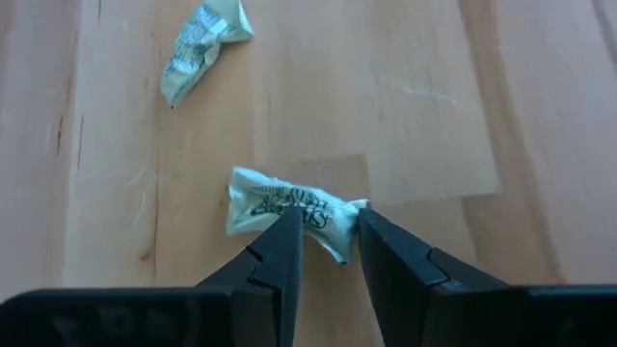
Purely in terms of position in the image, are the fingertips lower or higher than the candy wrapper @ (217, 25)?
lower
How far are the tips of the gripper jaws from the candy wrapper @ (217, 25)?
around 0.097 meters
